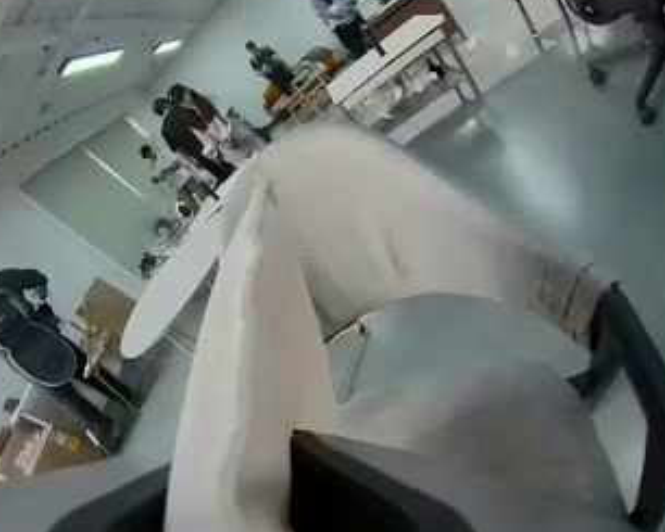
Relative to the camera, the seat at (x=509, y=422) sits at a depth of 35.0cm.
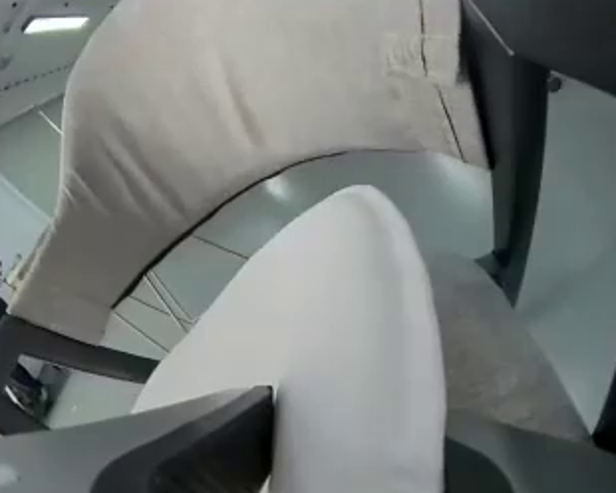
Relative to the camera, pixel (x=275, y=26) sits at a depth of 20.5cm.
